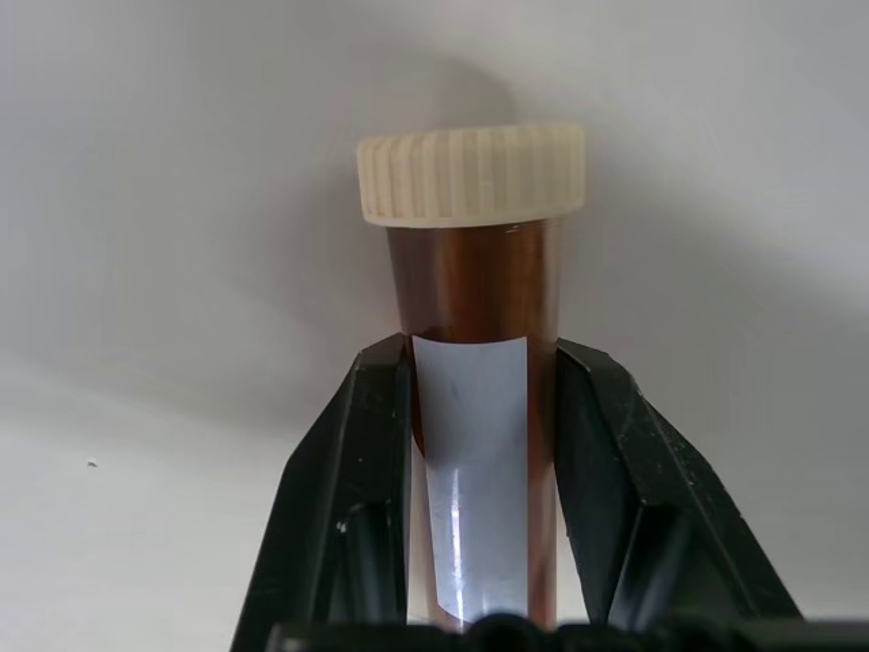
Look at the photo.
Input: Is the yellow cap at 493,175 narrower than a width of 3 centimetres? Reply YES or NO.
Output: YES
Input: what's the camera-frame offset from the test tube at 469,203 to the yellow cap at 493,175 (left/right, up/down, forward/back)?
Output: right by 0.3 centimetres, up by 0.3 centimetres, back by 0.1 centimetres
